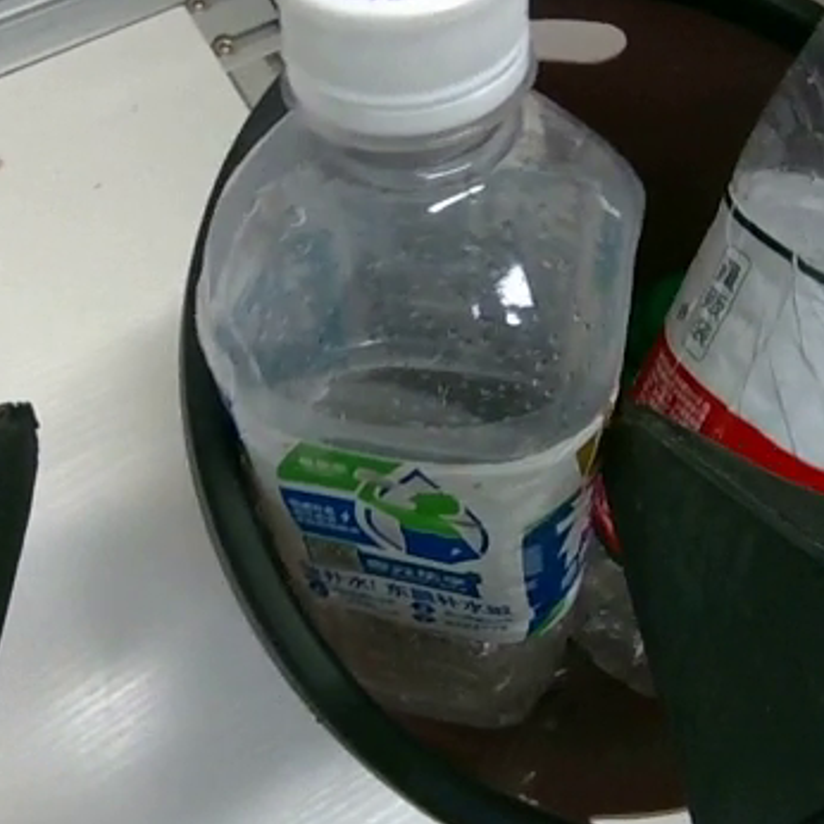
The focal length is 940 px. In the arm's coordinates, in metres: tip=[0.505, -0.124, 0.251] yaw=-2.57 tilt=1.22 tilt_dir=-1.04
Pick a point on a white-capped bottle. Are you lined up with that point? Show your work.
White-capped bottle: at (415, 348)
Where the gripper would land if lowered straight down: (318, 424)
Offset right in the picture: about 0.014 m
Offset up in the picture: about 0.009 m
Picture right, in the arm's axes = (cos(yaw), sin(yaw)) = (cos(-2.57), sin(-2.57)) = (-0.841, -0.541)
Picture up, in the arm's axes = (-sin(yaw), cos(yaw)) = (0.541, -0.841)
Move = offset right * picture right + offset up * picture up = 0.014 * (-0.841, -0.541) + 0.009 * (0.541, -0.841) = (-0.007, -0.015) m
Goal = tip + move = (0.505, -0.124) + (-0.007, -0.015) = (0.498, -0.139) m
Distance to move = sqrt((-0.007)^2 + (-0.015)^2) = 0.017 m
Lined up (within 0.02 m)? 0.017 < 0.02, so yes
